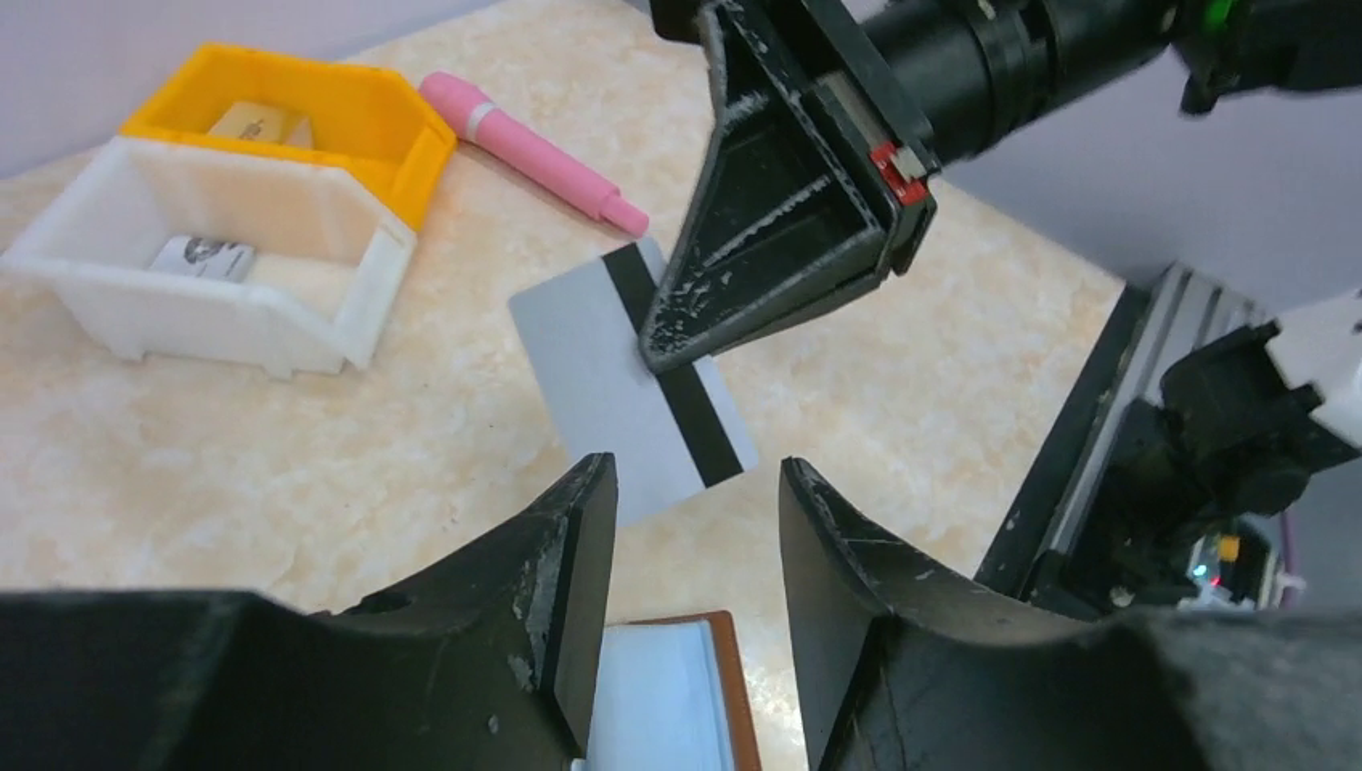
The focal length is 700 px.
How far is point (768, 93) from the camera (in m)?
0.22
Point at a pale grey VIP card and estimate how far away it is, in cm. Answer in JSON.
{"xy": [664, 421], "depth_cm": 21.5}
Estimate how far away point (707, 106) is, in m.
0.72
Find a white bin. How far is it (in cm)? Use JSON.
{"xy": [296, 320], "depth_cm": 39.1}
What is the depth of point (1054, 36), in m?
0.21
